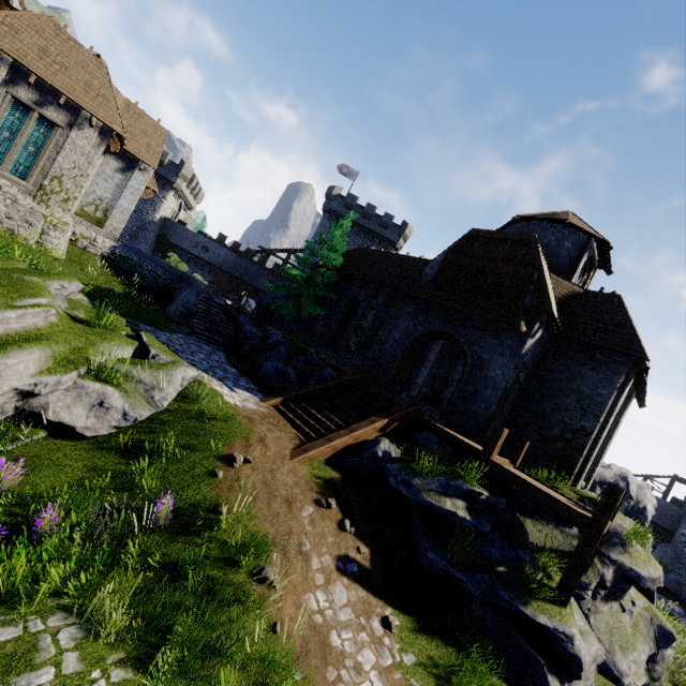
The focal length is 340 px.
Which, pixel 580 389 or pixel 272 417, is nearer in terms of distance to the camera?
pixel 272 417

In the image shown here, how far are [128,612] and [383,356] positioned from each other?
45.6ft

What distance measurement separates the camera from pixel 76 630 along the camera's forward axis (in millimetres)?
4414

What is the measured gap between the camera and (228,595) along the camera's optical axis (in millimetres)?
5855

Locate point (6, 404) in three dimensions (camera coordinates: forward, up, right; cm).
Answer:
(668, -120, -655)

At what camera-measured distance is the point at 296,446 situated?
988 centimetres

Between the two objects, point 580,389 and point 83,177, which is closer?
point 580,389

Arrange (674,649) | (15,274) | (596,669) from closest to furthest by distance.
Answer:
(15,274) < (596,669) < (674,649)

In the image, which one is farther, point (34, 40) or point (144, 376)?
point (34, 40)

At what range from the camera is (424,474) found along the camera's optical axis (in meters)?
9.48

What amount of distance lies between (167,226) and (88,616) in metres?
47.0

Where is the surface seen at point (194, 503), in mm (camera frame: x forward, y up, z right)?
(7023, -3281, -3040)

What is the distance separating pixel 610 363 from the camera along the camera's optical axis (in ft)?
46.2

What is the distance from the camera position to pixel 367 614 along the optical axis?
711cm

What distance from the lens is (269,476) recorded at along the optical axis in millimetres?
8367

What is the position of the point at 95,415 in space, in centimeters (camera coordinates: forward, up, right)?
(750, -158, -540)

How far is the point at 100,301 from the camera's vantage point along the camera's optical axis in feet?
46.5

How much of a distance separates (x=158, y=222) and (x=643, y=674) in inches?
2031

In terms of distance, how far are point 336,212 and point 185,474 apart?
40363 millimetres

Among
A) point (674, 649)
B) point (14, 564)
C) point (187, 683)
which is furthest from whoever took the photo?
point (674, 649)

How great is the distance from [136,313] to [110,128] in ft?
38.4

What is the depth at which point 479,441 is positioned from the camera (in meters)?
13.5

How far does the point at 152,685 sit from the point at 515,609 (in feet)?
24.6
